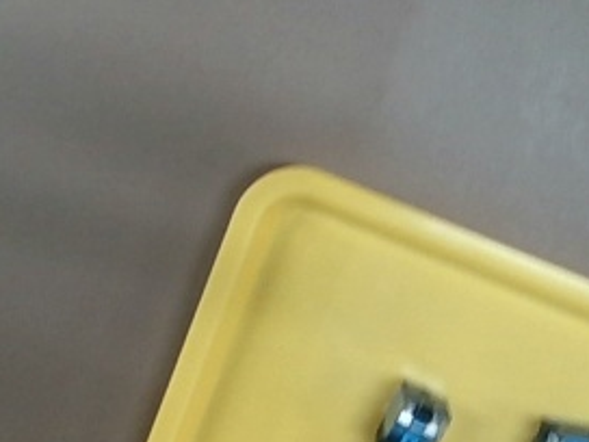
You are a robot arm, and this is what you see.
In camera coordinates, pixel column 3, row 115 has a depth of 49.5 centimetres.
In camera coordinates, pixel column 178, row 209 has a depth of 49.1 centimetres.
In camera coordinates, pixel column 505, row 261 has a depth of 46.1 centimetres.
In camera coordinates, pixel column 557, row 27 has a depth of 45.9 centimetres.
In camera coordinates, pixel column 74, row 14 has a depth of 48.3 centimetres.
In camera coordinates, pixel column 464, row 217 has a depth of 47.7 centimetres.
